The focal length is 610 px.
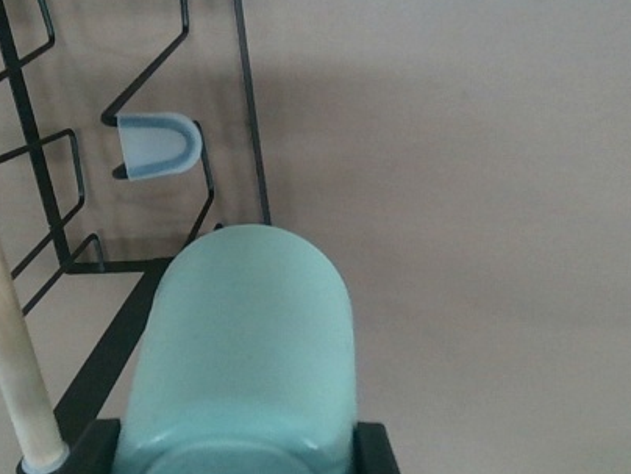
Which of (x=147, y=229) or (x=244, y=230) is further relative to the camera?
(x=147, y=229)

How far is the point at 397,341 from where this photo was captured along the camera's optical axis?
0.387m

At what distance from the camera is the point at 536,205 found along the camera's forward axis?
34.7 centimetres

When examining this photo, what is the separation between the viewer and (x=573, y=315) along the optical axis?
37.4 cm

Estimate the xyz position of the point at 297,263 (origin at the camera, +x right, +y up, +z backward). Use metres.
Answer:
(-0.006, -0.008, -0.182)

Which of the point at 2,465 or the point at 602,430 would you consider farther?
the point at 2,465

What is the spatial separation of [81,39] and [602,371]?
14.48 inches

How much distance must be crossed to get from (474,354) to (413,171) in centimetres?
12.9

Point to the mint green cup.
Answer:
[235,424]

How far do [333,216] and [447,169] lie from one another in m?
0.069

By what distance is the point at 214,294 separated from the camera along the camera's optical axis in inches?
6.34

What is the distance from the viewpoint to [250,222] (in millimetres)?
356

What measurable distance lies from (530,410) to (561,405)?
0.065 ft

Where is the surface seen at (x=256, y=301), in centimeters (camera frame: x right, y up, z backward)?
(-1.6, -1.7, -15.9)

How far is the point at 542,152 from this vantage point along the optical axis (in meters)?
0.334

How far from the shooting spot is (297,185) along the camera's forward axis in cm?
34.7

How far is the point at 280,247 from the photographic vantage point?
18.6 cm

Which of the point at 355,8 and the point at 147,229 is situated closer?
the point at 355,8
